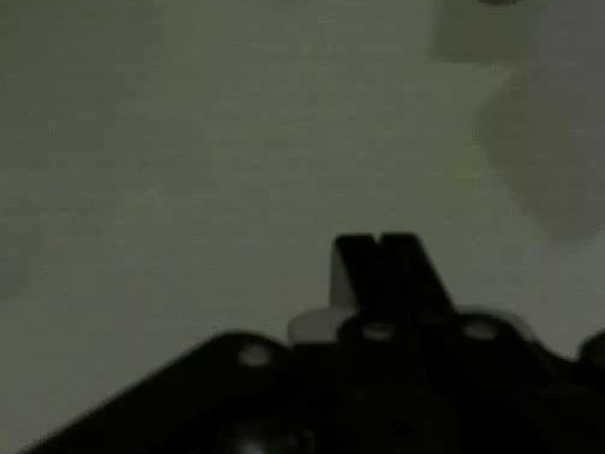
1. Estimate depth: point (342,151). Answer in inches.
18 in
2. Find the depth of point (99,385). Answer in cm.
48 cm
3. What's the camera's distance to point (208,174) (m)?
0.47 m
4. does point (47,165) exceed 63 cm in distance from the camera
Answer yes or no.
no
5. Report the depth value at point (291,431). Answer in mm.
123 mm
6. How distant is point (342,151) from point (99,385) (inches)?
7 in
